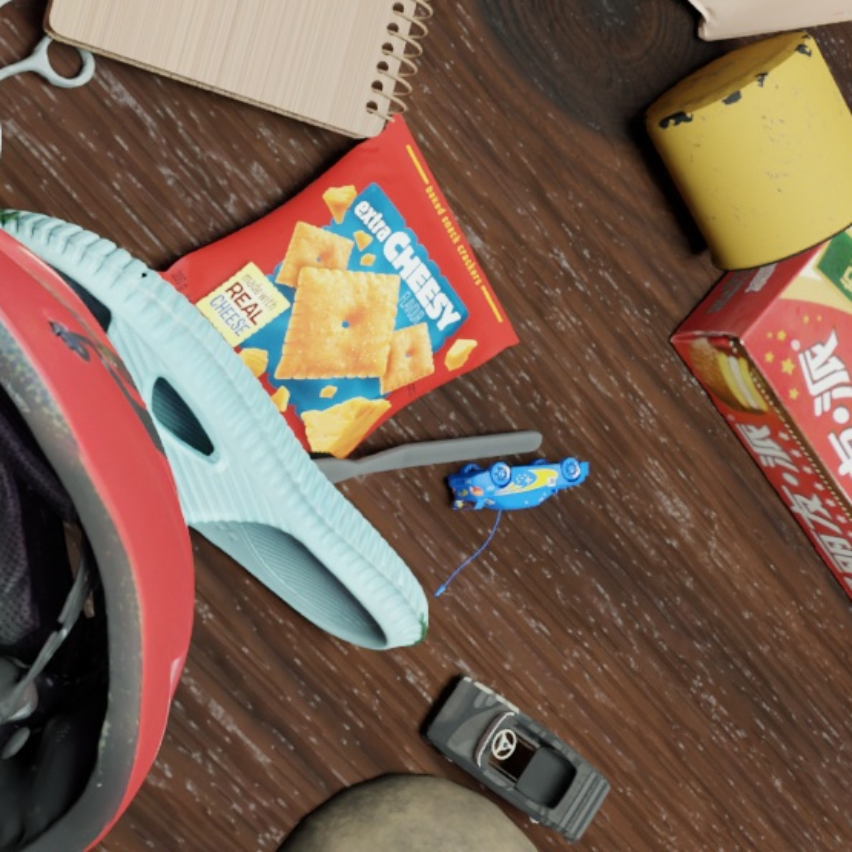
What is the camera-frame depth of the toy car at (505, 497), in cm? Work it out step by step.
Edge pixels: (435, 590), (589, 466)
Real span across the view ≈ 10.0 cm
Span in pixels = √((589 - 435)² + (590 - 466)²) = 198 px
Focal length ≈ 1410 px
Distance from the camera = focal length · real span / span in pixels = 1410 · 10.0 / 198 = 71.2 cm
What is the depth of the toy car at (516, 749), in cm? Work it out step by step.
Edge pixels: (439, 702), (595, 815)
Real span across the view ≈ 9.5 cm
Span in pixels = √((595 - 439)² + (815 - 702)²) = 193 px
Distance from the camera = focal length · real span / span in pixels = 1410 · 9.5 / 193 = 69.4 cm
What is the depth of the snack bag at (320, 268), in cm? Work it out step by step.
Edge pixels: (244, 366), (459, 226)
Real span across the view ≈ 12.1 cm
Span in pixels = √((459 - 244)² + (366 - 226)²) = 257 px
Distance from the camera = focal length · real span / span in pixels = 1410 · 12.1 / 257 = 66.4 cm
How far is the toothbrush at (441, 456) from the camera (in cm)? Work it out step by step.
Edge pixels: (321, 471), (541, 436)
Real span across the view ≈ 10.9 cm
Span in pixels = √((541 - 321)² + (471 - 436)²) = 223 px
Distance from the camera = focal length · real span / span in pixels = 1410 · 10.9 / 223 = 68.9 cm
